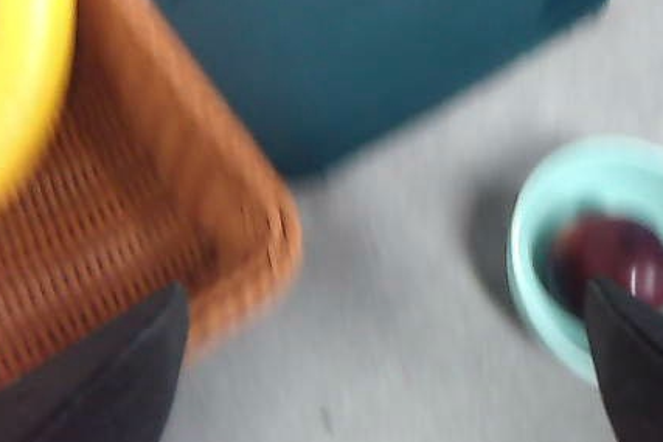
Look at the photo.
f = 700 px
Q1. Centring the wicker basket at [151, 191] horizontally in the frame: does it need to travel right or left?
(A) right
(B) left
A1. A

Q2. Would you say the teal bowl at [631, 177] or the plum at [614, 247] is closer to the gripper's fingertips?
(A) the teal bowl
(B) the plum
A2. B

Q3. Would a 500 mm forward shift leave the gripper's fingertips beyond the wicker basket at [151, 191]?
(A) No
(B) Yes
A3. B

